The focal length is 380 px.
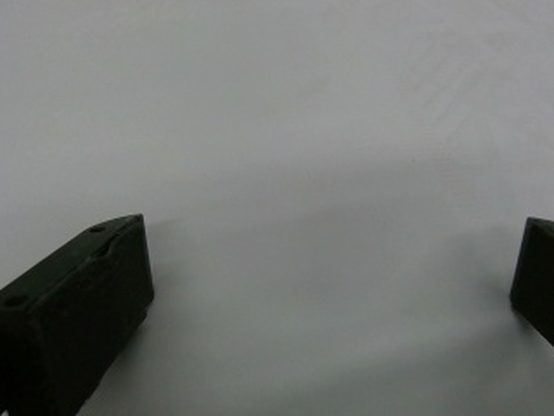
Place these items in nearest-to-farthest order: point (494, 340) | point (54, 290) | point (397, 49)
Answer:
point (54, 290) → point (494, 340) → point (397, 49)

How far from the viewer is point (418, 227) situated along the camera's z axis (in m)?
0.116

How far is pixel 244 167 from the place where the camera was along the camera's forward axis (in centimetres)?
12.8

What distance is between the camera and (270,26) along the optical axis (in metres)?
0.154

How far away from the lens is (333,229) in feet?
0.385

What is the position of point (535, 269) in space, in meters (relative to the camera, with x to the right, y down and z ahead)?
(0.058, 0.014, 0.081)

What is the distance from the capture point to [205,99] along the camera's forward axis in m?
0.140

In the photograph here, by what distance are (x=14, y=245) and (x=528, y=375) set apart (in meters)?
0.156

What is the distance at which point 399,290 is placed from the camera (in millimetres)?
109

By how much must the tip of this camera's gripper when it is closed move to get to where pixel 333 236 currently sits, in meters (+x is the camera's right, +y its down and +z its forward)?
(0.003, 0.001, 0.003)

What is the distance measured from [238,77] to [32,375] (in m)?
0.116

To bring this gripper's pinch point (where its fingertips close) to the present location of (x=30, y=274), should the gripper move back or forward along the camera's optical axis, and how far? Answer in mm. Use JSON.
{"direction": "back", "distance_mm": 47}

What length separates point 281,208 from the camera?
0.397 feet

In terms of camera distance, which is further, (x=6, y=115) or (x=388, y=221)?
(x=6, y=115)

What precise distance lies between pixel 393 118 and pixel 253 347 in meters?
0.090

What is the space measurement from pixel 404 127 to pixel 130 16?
0.400 feet

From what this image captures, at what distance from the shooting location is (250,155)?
0.130 meters

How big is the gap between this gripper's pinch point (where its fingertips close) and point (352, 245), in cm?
0.9

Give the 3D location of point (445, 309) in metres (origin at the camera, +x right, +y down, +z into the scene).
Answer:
(0.049, 0.029, 0.106)

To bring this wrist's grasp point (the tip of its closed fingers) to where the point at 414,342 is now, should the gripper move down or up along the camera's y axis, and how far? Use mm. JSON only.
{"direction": "down", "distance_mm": 30}

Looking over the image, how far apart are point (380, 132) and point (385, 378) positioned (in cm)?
7.9

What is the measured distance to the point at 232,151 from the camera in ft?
0.428

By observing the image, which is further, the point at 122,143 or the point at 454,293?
the point at 122,143

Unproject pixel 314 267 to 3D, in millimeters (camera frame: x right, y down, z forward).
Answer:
(11, 18, 113)

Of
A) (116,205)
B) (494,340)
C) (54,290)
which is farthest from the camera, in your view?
(116,205)
